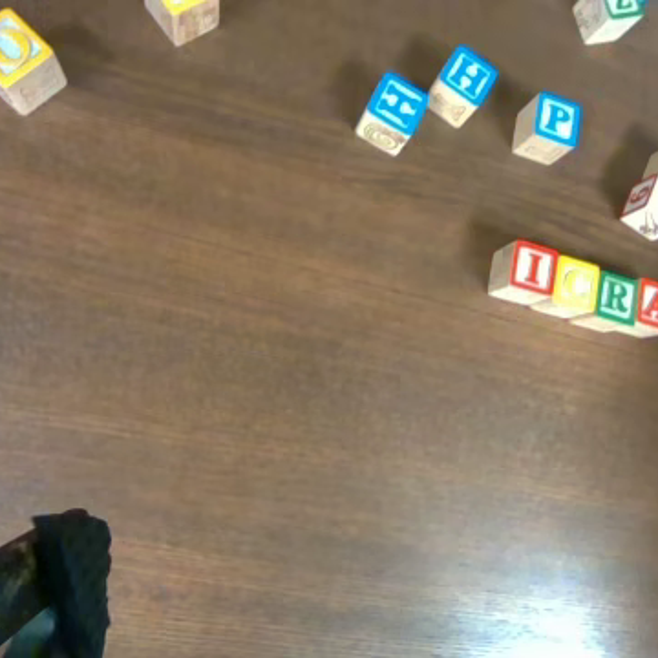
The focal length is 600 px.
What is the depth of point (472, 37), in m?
0.401
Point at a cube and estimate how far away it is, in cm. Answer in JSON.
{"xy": [549, 127], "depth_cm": 37.4}
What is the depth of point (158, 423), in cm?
31.4
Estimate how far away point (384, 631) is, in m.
0.336
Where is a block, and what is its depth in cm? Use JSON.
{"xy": [8, 53], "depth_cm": 28.6}
